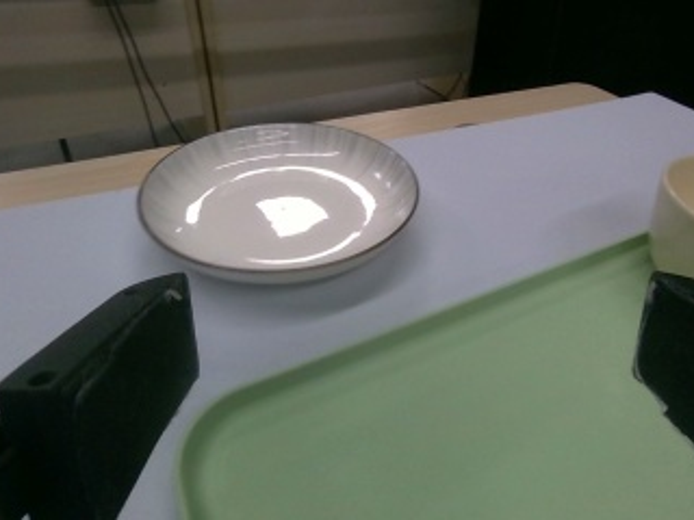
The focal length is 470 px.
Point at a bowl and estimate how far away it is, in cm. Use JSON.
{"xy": [276, 202], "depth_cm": 34.0}
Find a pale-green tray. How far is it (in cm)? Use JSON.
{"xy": [476, 417], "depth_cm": 21.9}
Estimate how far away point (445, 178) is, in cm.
38.6
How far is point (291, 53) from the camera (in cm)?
146.5
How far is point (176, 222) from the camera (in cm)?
30.7
